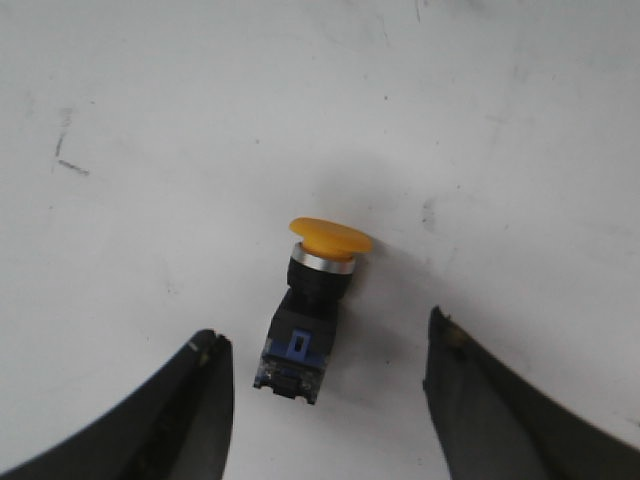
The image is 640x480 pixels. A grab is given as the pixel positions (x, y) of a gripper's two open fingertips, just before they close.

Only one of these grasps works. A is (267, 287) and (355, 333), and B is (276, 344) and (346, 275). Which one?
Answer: A

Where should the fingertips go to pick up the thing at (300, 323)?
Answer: [[258, 290], [361, 316]]

